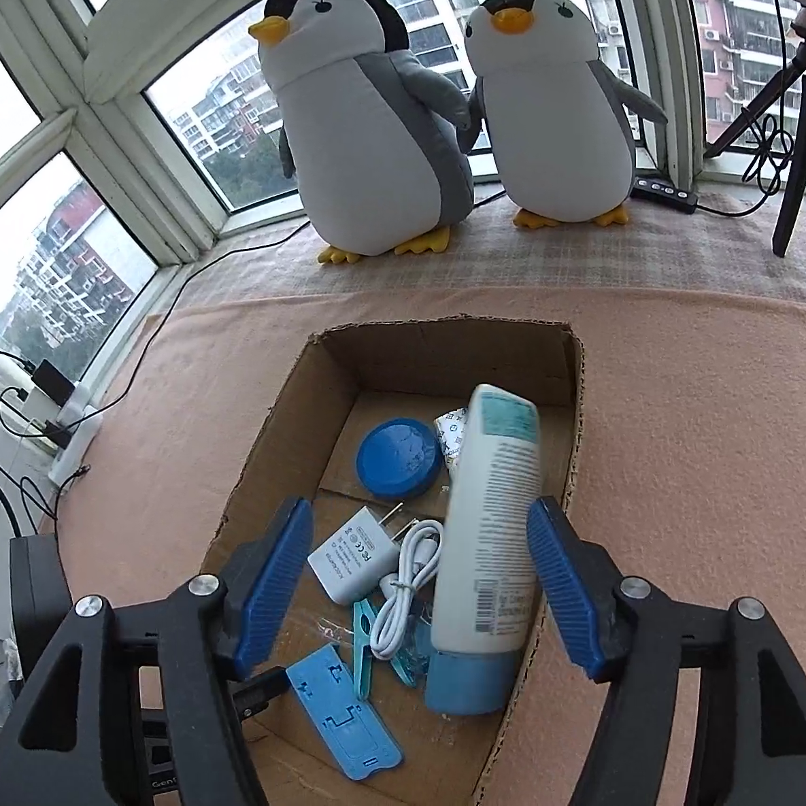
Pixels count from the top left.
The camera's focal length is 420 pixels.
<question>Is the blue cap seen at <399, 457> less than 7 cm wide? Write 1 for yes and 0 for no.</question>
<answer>1</answer>
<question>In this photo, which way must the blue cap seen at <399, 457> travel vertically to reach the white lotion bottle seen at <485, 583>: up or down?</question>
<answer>down</answer>
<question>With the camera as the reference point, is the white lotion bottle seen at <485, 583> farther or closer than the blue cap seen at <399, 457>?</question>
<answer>closer</answer>
